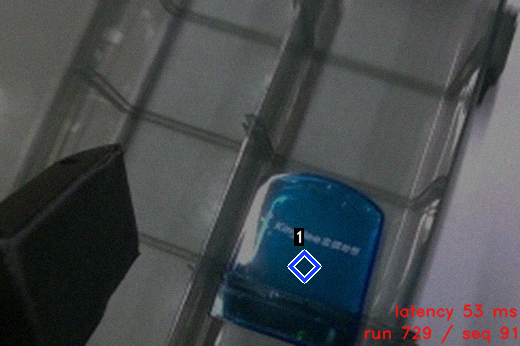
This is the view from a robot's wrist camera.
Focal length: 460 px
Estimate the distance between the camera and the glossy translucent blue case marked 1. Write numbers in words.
sixteen centimetres
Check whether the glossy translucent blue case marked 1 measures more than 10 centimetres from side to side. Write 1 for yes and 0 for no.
0
